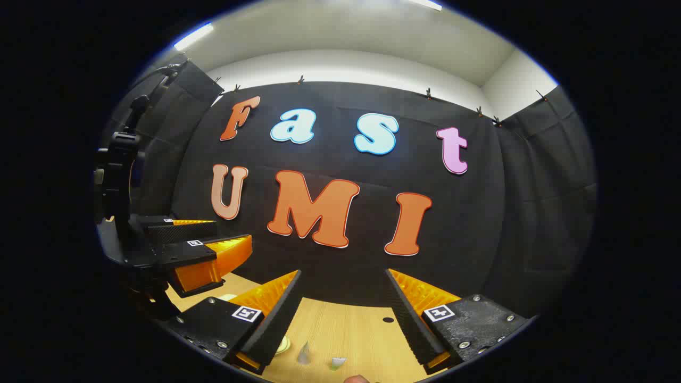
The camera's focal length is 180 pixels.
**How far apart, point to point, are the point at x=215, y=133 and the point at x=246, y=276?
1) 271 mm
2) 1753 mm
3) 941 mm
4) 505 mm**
3

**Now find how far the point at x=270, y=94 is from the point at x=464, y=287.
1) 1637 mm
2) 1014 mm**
1

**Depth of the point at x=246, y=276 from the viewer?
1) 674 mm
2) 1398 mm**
1

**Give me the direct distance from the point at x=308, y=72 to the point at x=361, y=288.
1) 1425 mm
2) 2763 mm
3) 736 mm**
1

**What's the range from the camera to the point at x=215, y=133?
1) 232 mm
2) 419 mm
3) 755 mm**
3

